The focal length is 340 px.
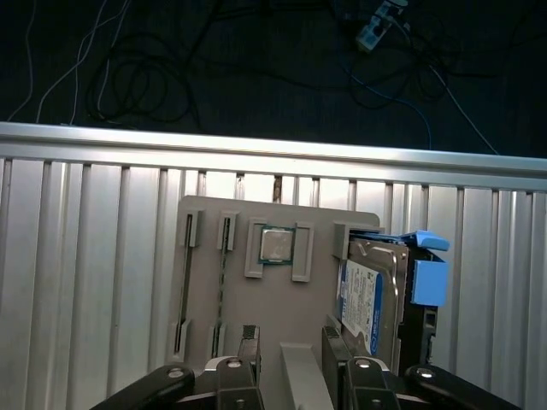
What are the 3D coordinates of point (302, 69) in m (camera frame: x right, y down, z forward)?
(0.101, -0.496, 1.192)

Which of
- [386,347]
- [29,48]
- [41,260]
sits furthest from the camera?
[29,48]

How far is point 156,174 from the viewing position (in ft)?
1.16

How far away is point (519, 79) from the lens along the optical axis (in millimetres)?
1225

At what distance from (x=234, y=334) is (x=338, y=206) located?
170 mm

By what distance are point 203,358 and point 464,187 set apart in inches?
13.00

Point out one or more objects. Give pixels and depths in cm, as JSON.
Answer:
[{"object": "disk", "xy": [363, 295], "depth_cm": 26.6}, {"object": "processor chip", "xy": [278, 246], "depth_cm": 33.9}, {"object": "grey holder plate", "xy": [278, 316], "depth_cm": 34.5}]

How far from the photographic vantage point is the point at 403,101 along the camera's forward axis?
1207 millimetres

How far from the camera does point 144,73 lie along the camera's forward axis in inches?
46.50

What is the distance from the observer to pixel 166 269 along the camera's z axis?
0.35 metres

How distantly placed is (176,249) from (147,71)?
1.05 m

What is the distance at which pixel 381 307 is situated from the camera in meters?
0.23

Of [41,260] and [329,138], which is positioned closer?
[41,260]

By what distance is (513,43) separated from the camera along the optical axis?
1227 millimetres

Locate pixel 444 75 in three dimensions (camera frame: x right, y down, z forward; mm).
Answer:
(618, -487, 1215)

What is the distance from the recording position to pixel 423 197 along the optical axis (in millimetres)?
367

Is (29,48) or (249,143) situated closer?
(249,143)

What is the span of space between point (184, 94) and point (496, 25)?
3.815 ft
